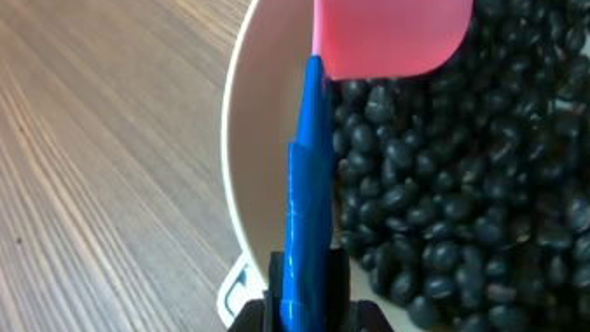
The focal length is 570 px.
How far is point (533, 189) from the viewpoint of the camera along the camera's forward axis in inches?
6.52

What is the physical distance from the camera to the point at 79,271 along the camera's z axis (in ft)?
1.133

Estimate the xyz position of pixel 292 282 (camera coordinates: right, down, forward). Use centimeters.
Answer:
(0.0, 1.7, 8.7)

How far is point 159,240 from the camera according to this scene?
316 millimetres

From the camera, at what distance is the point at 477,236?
16.5cm

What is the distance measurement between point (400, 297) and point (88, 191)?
0.808 feet

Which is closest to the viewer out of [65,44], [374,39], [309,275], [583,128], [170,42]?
[309,275]

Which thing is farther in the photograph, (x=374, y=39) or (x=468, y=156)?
(x=468, y=156)

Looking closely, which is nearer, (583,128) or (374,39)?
(374,39)

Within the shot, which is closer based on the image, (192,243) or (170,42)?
(192,243)

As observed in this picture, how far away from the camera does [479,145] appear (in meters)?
0.175

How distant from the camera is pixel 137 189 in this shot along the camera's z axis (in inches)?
13.18

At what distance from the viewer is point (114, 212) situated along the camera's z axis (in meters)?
0.341

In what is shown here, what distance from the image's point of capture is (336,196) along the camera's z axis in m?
0.194

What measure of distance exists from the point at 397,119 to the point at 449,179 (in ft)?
0.084

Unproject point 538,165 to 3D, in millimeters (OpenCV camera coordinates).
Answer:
(72, 0, 165)

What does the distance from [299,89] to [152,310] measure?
0.172m

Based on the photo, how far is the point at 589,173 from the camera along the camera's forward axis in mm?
159

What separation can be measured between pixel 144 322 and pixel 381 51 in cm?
23.7

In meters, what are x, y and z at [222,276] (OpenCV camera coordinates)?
(-0.036, 0.055, 0.289)

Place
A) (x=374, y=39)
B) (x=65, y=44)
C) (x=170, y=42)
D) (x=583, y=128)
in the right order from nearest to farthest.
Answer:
(x=374, y=39)
(x=583, y=128)
(x=170, y=42)
(x=65, y=44)

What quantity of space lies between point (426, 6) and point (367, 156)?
0.073 meters

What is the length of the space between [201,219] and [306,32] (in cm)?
14.5
